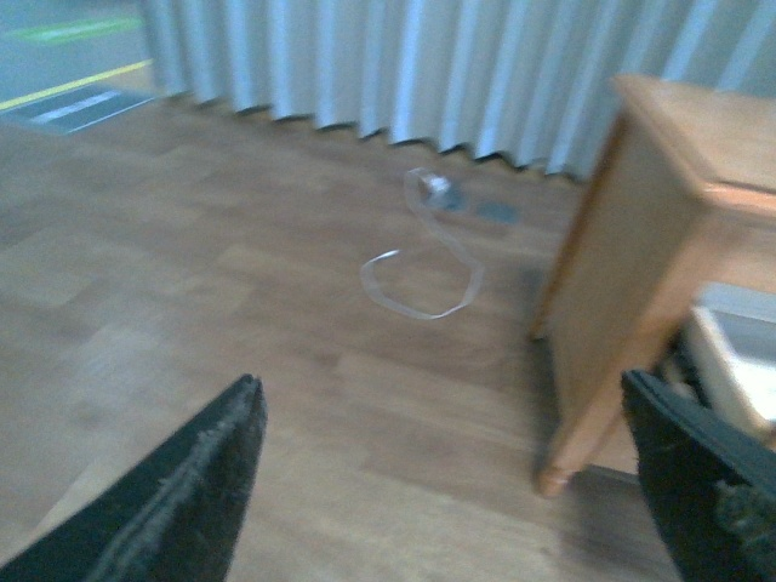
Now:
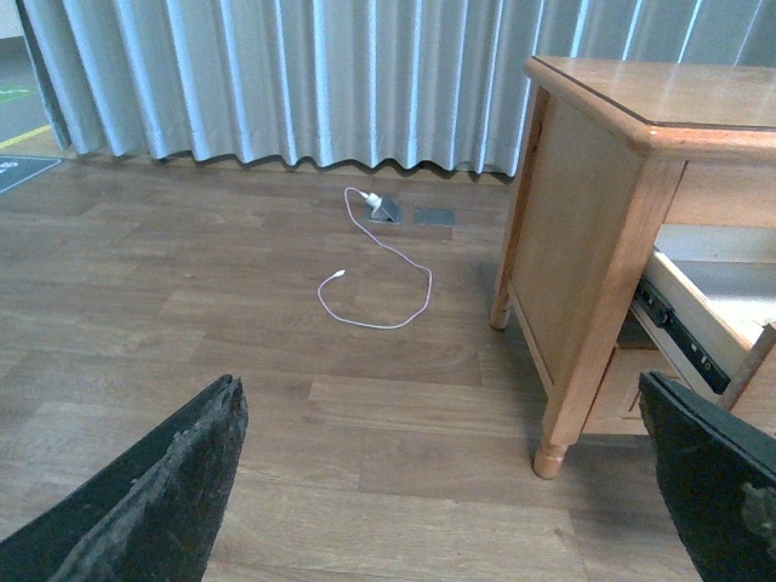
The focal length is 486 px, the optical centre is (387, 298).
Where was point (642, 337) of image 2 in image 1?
hidden
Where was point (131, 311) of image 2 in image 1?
[191, 255]
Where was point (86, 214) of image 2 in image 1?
[167, 154]
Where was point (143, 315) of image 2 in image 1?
[201, 262]
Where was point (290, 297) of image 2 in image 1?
[338, 269]
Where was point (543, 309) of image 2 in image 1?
[578, 333]
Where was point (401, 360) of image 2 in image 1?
[431, 351]
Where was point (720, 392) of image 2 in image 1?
hidden
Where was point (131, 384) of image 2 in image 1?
[179, 325]
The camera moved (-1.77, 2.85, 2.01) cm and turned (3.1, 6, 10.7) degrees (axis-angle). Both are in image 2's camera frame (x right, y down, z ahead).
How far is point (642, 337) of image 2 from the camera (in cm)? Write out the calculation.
Same point in image 1: hidden, so can't triangulate
Depth by eye ≈ 54.8 cm
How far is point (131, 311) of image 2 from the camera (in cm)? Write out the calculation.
Same point in image 1: (191, 255)
Lens distortion: small
Corrected for the turn = (191, 255) rotated by (-3.1, -6, -10.7) degrees = (127, 324)
Disparity in y = 324 - 311 = 13 px
Pixels from centre = 324 - 298 = 26 px
Depth = (focal length * move down - pixels from centre * move ahead) / disparity = (486 * 2.85 - 26 * 2.01) / 13 = (1385.1 - 52.26) / 13 = 1332.84 / 13 = 102.5 cm
